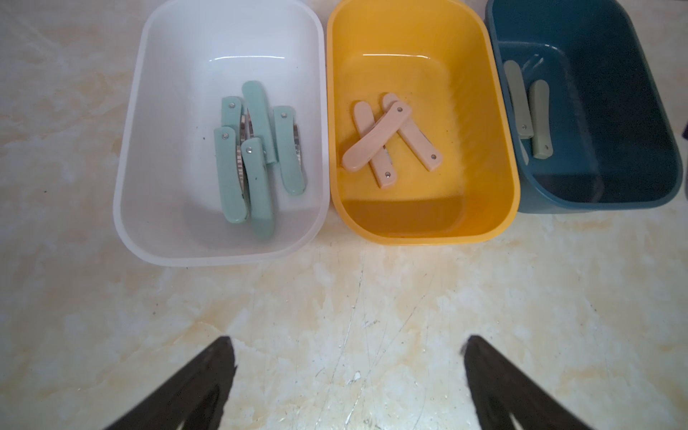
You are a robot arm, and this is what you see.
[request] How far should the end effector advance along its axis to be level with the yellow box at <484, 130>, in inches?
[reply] 7.4 in along the approach axis.
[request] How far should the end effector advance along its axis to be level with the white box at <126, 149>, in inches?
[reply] 5.1 in along the approach axis.
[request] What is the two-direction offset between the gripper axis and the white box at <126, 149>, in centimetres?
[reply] Move 17.4 cm left and 4.4 cm up.
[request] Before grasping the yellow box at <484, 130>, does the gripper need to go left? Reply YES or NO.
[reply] NO
